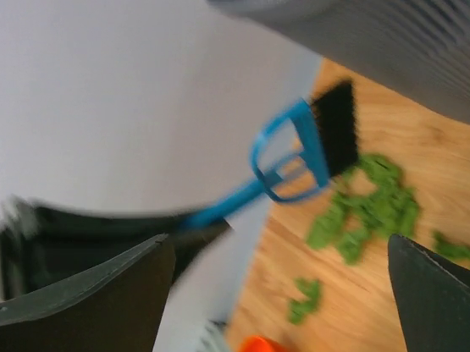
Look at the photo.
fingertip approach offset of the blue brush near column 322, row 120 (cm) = 11.2
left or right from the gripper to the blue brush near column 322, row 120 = right
